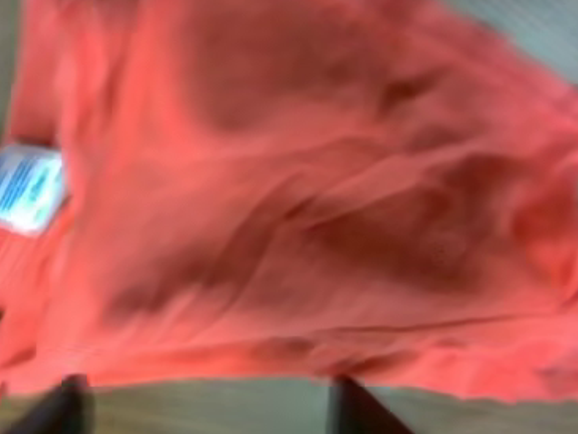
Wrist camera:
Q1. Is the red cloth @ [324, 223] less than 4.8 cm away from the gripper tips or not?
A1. No

